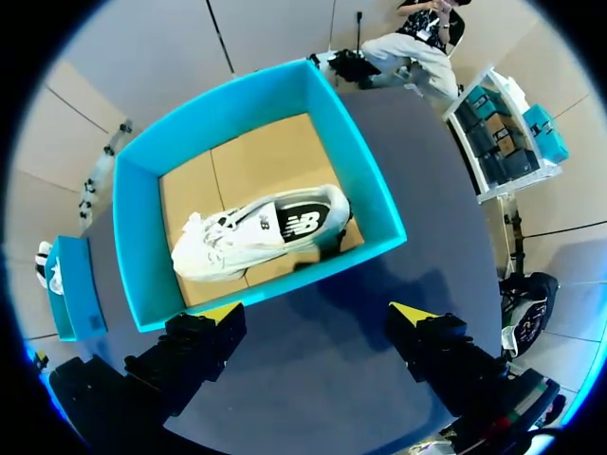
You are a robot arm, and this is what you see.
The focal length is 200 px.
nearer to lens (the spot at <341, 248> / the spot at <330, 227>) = The spot at <330, 227>
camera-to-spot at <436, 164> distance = 0.36 m
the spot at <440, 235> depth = 0.34 m
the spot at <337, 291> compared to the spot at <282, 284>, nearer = The spot at <282, 284>
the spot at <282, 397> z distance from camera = 0.30 m
